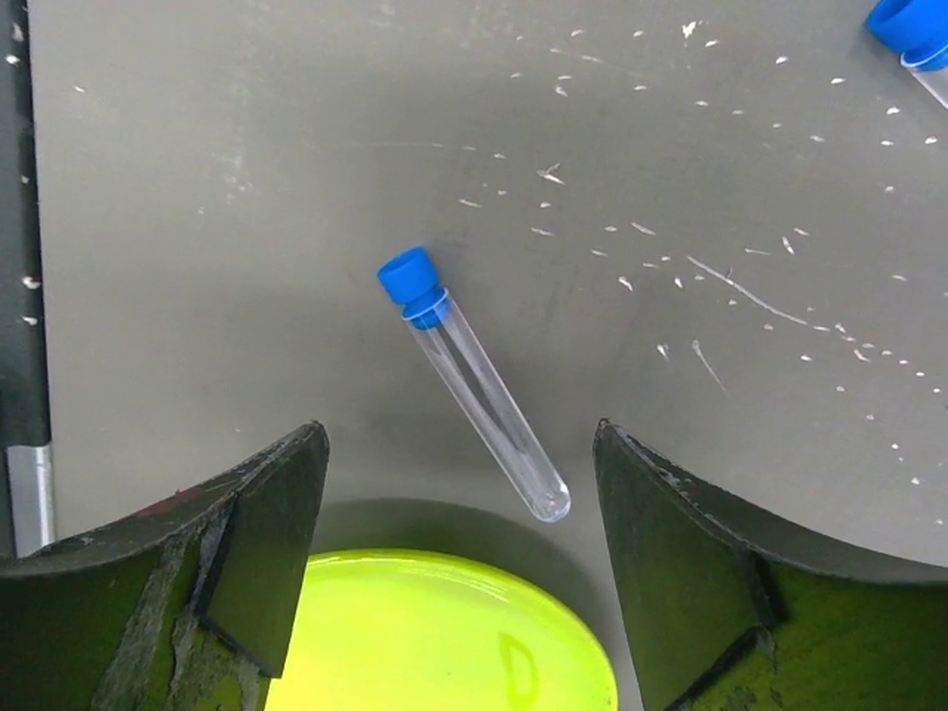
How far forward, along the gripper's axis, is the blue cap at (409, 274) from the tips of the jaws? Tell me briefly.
It's 2.1 cm.
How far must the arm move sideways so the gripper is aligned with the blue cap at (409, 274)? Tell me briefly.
Approximately 1.1 cm left.
